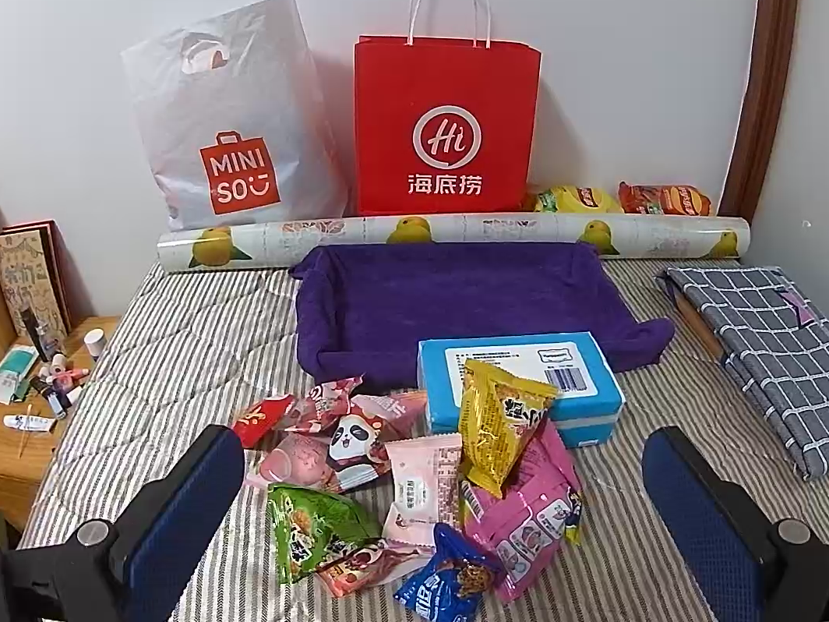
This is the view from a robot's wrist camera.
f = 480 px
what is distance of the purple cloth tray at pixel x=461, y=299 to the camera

54.9 centimetres.

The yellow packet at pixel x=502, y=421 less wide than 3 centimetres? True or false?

False.

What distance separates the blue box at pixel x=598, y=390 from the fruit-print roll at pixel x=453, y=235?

29.3 centimetres.

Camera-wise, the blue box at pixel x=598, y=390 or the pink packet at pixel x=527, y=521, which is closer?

The pink packet.

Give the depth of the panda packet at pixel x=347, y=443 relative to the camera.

32.5 centimetres.

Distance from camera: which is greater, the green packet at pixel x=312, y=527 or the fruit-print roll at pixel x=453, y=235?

The fruit-print roll.

